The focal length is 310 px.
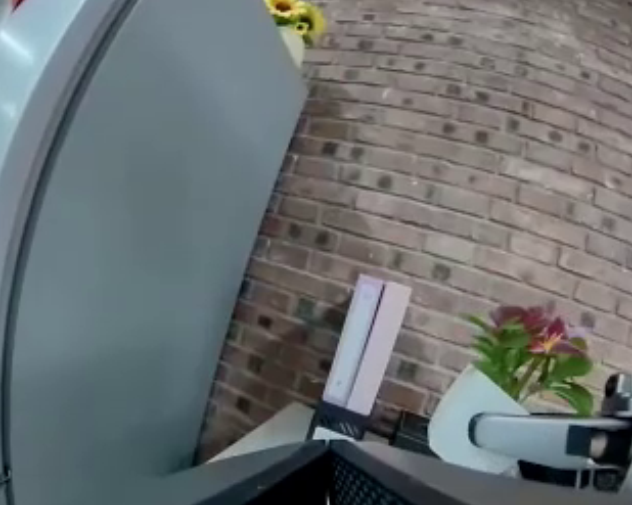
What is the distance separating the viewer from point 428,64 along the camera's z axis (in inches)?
30.22

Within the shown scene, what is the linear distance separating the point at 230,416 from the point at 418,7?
132.5cm

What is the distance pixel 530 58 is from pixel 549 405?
35.77 inches

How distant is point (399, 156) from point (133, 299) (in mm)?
656

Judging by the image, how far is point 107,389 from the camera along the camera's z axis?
0.395 m

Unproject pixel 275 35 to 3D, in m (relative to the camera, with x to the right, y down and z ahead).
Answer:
(-0.082, -0.434, 0.556)

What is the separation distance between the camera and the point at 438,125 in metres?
0.730

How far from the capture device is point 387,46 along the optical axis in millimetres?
812

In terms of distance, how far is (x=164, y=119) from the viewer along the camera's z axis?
395 millimetres

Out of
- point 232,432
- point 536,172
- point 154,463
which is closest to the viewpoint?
point 154,463

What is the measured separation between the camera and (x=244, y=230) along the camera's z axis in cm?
67.0

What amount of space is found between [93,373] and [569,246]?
0.955 m

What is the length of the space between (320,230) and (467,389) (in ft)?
1.958

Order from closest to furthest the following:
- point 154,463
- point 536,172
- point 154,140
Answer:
point 154,140, point 154,463, point 536,172

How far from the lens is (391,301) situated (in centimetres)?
44.6

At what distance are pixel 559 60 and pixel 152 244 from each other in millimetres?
1093

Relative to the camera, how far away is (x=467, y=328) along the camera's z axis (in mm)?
631

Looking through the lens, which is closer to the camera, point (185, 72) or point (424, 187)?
point (185, 72)

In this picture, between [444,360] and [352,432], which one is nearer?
[352,432]

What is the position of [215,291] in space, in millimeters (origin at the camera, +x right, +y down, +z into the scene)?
(-210, 80, 625)

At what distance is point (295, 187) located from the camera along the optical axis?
2.648 ft

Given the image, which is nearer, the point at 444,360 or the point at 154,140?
the point at 154,140

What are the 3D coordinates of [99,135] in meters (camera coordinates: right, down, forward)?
(-0.251, -0.141, 0.312)
